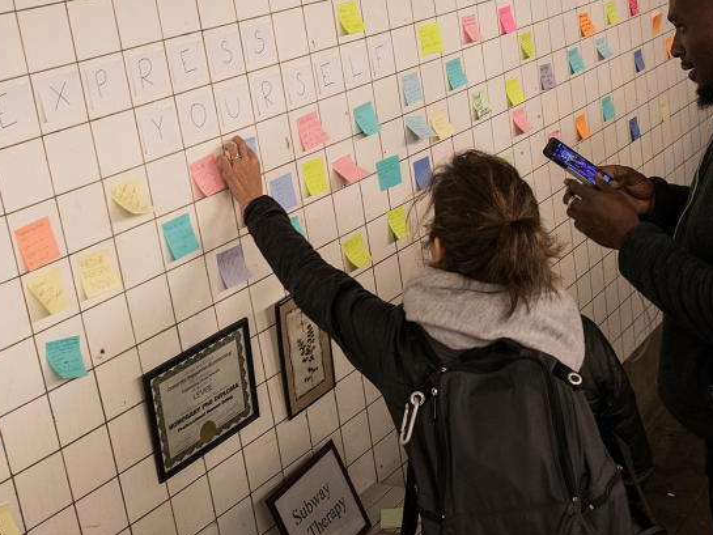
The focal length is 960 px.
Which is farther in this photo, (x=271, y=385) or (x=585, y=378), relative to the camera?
(x=271, y=385)

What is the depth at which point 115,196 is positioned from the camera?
2037 millimetres

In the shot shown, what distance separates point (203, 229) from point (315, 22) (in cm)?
66

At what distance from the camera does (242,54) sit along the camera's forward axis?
232cm

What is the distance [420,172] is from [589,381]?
4.02 feet

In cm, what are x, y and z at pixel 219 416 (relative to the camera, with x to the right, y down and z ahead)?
(-34, 37, 236)

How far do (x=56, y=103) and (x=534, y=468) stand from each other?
1.17 metres

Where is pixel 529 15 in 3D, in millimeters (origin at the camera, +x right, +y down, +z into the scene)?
(617, -903, 3439)

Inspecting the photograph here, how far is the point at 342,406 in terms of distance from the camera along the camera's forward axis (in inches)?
110

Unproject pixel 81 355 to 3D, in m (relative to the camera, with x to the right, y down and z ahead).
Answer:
(-0.58, 0.18, 2.01)

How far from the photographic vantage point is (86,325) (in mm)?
2015

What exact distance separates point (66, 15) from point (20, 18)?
0.35 ft

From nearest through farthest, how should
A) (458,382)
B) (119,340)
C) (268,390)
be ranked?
(458,382)
(119,340)
(268,390)

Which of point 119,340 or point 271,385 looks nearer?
point 119,340

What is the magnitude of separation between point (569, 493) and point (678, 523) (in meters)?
2.17

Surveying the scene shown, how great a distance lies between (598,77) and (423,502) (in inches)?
101

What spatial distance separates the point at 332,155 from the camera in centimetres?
262

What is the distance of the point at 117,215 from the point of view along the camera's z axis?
2.05 metres

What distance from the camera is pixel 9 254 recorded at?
185cm

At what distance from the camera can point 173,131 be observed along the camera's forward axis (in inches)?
85.1

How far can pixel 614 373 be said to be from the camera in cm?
195

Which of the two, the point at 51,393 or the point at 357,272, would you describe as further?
the point at 357,272

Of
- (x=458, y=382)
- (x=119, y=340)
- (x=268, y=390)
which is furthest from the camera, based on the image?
(x=268, y=390)
